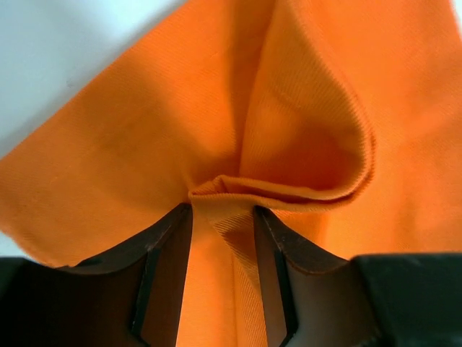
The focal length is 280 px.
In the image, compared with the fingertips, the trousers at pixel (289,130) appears higher.
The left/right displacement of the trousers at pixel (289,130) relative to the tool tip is 3 cm to the right.
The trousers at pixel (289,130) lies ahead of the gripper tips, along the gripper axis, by 2 cm.
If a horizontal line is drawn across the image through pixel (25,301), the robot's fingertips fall above it.
